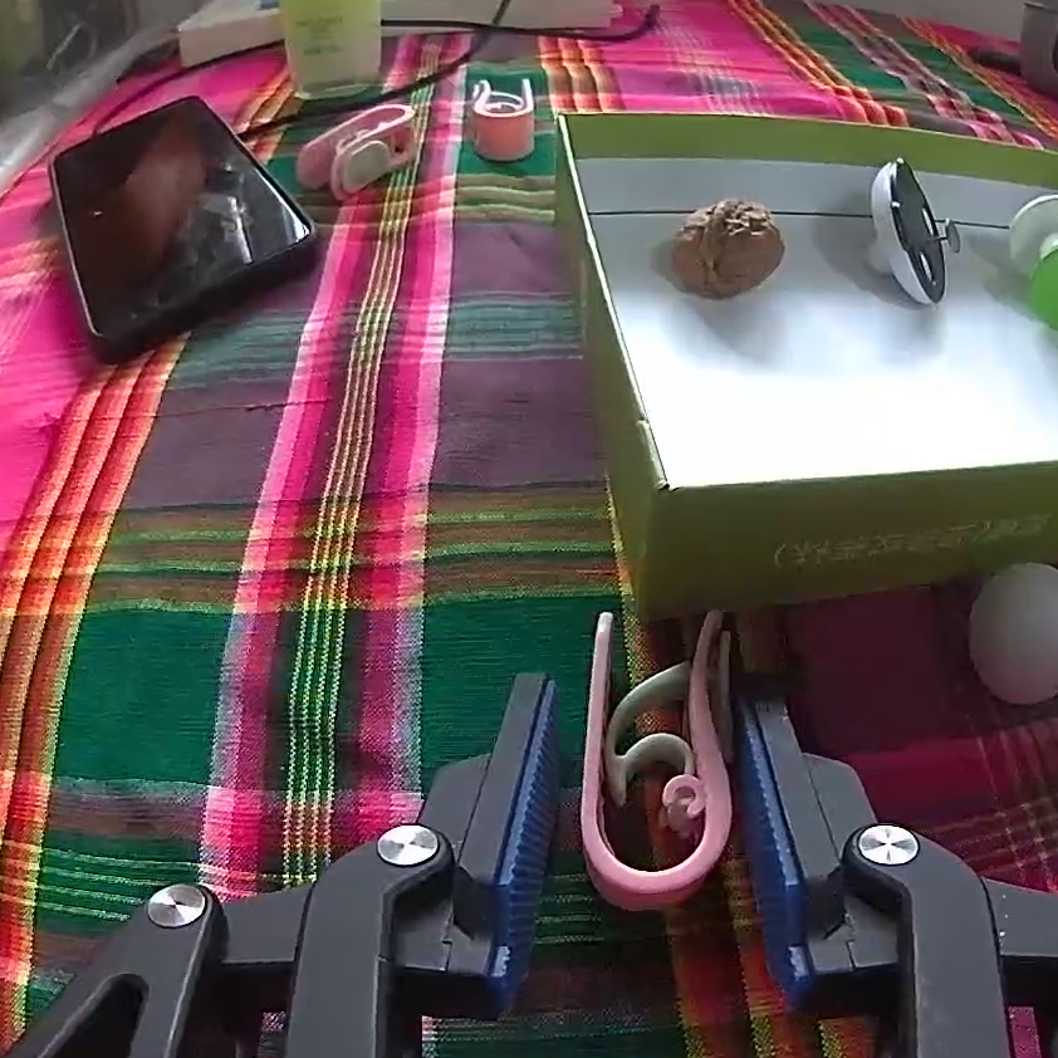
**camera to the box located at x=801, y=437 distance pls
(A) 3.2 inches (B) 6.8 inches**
B

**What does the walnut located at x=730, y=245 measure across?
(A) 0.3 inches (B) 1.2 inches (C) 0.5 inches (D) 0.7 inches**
B

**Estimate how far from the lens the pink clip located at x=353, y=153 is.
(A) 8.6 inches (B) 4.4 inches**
A

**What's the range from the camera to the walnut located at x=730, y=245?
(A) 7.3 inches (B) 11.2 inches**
A

